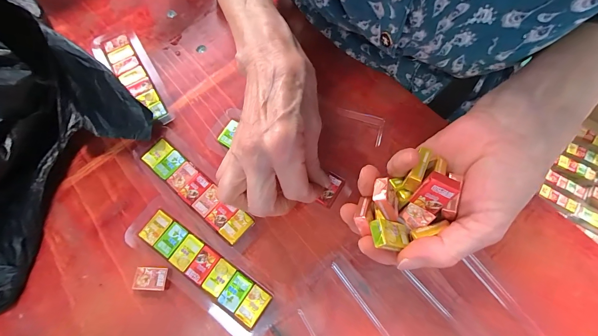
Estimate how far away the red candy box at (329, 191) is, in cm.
23.9
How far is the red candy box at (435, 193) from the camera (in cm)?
16.3
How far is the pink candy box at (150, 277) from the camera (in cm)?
22.2
